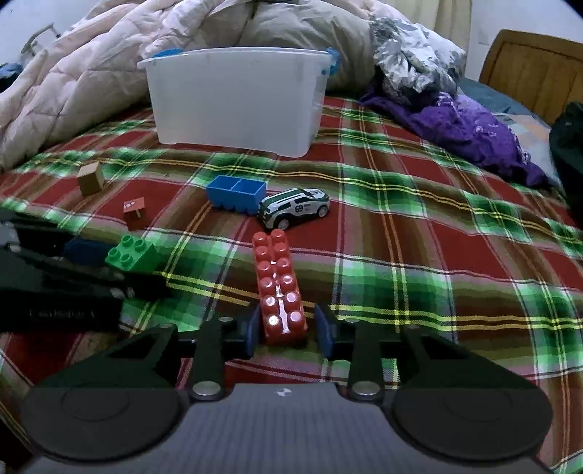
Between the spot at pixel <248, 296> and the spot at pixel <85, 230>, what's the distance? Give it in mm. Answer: 180 millimeters.
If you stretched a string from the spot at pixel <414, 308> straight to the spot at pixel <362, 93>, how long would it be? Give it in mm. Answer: 630 millimeters.
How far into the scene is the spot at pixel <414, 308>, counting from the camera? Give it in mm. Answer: 161 millimeters.
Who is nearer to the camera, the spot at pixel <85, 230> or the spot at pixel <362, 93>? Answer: The spot at pixel <85, 230>.
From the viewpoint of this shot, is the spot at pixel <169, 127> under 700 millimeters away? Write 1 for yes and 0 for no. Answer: 1
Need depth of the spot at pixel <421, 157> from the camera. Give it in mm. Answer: 358 millimeters.
